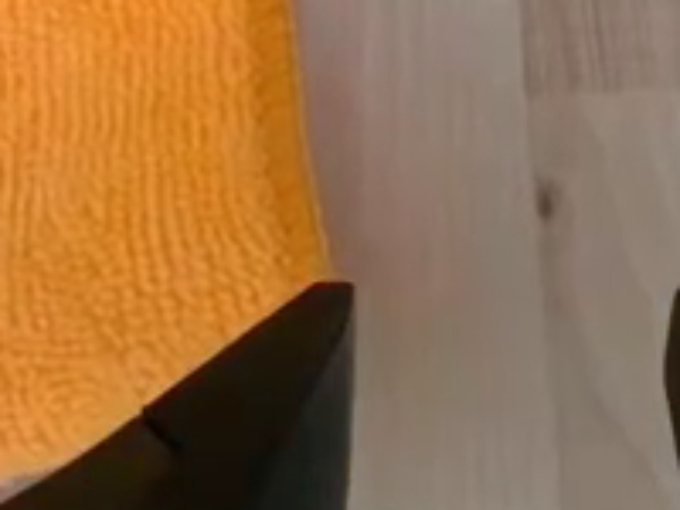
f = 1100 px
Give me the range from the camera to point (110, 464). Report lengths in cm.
Roughly 7.2cm.

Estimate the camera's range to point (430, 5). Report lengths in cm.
It's 14.8cm away.

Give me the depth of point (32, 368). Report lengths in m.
Looks like 0.141m.

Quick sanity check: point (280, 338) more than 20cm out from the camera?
Nope.

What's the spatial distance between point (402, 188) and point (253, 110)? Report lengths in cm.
~2.3cm

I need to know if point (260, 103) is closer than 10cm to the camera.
Nope.

